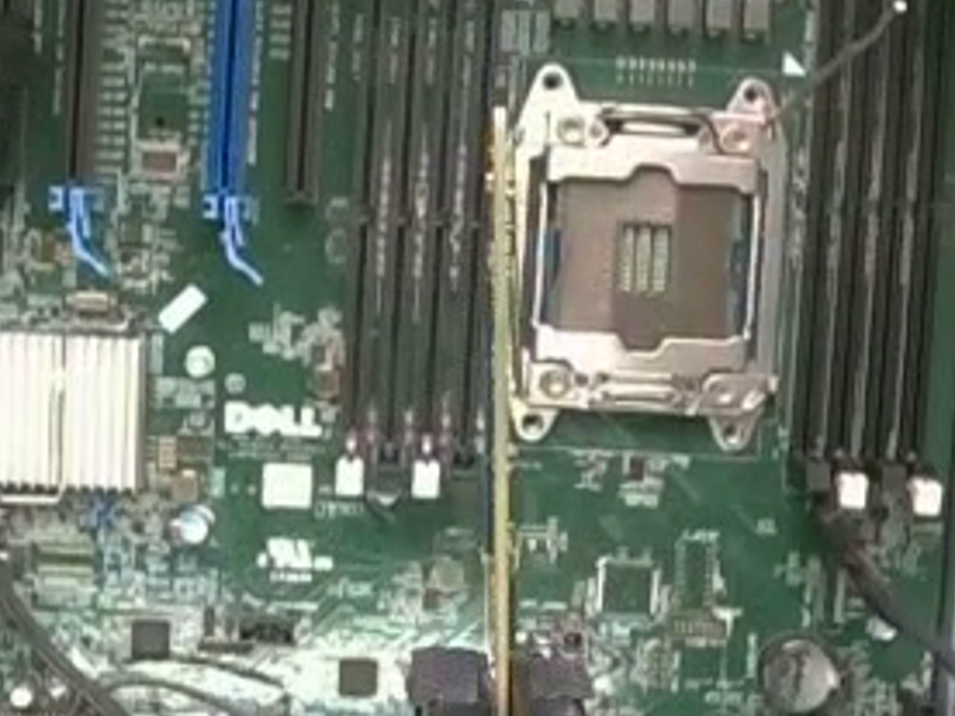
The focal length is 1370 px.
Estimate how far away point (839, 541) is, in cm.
36.7
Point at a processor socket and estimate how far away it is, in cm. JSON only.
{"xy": [648, 209], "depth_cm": 37.6}
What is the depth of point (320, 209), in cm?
37.7
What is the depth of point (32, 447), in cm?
37.2
